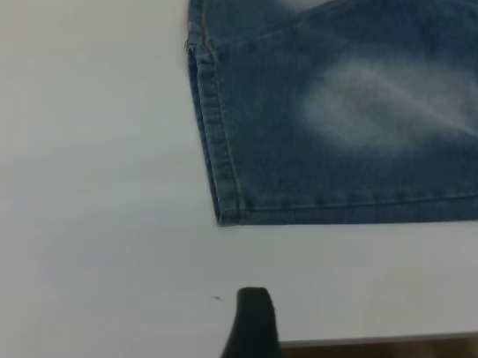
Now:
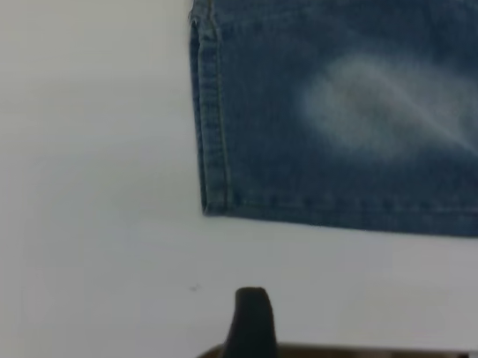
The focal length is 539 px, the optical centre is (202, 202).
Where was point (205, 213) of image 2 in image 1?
[219, 224]
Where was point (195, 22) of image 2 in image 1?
[191, 49]
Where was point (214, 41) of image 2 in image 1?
[211, 63]
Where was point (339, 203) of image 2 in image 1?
[351, 199]
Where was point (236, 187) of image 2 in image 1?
[247, 195]
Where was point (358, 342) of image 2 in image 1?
[388, 334]
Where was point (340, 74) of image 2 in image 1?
[337, 79]
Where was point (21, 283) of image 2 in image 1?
[45, 309]
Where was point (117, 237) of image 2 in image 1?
[135, 255]
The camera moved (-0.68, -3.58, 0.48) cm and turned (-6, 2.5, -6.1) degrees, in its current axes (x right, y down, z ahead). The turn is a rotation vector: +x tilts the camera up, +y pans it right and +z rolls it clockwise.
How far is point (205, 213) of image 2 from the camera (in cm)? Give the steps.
In image 1: (219, 224)
Lens distortion: small
Corrected for the turn = (219, 224) rotated by (6, -2.5, 6.1) degrees = (196, 168)
Parallax in y = 168 - 213 = -45 px
Pixels from centre = 168 - 202 = -34 px
Depth = (focal length * move down - pixels from centre * move ahead) / parallax = (539 * (-3.58) - (-34) * 0.48) / (-45) = (-1929.62 - (-16.32)) / (-45) = -1913.3 / (-45) = 42.5 cm
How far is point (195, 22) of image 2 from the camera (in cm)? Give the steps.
In image 1: (191, 49)
Lens distortion: small
Corrected for the turn = (191, 49) rotated by (6, -2.5, 6.1) degrees = (187, -16)
Parallax in y = -16 - 22 = -38 px
Pixels from centre = -16 - 202 = -218 px
Depth = (focal length * move down - pixels from centre * move ahead) / parallax = (539 * (-3.58) - (-218) * 0.48) / (-38) = (-1929.62 - (-104.64)) / (-38) = -1824.98 / (-38) = 48.0 cm
